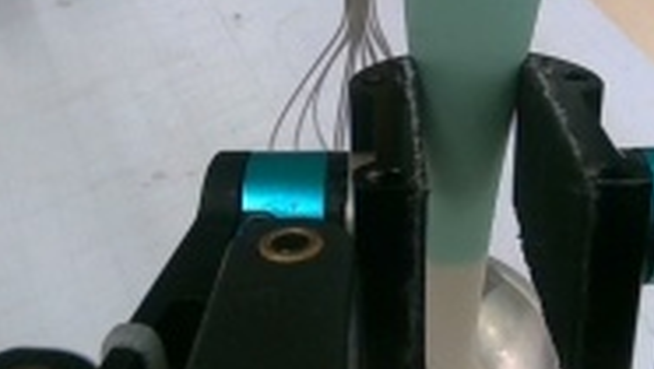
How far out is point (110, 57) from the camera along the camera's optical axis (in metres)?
0.56

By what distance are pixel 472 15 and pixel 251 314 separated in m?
0.05

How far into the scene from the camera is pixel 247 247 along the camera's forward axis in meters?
0.07

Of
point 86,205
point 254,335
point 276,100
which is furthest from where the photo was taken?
point 276,100

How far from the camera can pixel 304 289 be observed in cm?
6.3

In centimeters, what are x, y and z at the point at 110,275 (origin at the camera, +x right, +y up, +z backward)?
(-12.4, -5.2, -46.5)

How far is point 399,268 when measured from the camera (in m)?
0.08

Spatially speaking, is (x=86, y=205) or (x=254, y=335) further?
(x=86, y=205)

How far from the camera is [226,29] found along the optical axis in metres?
0.57

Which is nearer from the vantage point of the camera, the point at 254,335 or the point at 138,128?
the point at 254,335

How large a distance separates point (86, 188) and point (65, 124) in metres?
0.06

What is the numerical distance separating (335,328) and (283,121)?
0.46 meters

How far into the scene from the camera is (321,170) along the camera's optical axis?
0.08 m

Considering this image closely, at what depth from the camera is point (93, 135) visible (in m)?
0.52

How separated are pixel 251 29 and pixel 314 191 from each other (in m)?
0.50

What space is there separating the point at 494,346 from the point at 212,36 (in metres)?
0.30

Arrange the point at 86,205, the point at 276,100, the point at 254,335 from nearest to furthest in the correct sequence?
1. the point at 254,335
2. the point at 86,205
3. the point at 276,100

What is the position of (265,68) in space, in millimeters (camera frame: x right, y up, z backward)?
(-43, 83, -544)

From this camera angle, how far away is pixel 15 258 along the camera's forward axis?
476mm

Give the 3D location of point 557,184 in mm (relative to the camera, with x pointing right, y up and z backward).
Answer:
(26, 0, -85)

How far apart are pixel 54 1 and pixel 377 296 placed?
579 mm

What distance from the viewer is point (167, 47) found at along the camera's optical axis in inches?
22.11
